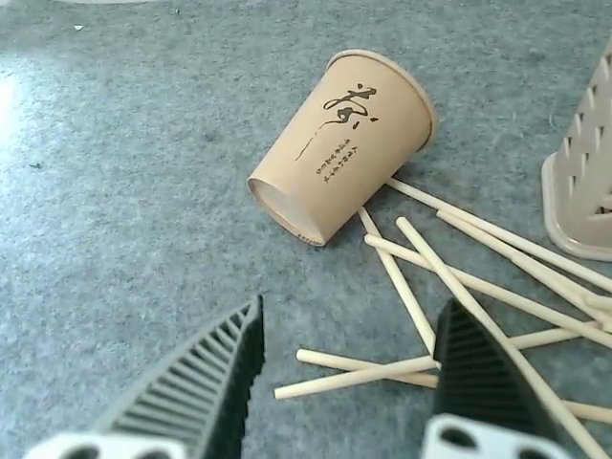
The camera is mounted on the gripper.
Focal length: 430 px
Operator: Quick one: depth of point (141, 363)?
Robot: ~21 cm
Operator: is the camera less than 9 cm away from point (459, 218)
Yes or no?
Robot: No
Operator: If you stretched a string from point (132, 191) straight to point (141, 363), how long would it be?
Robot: ~11 cm
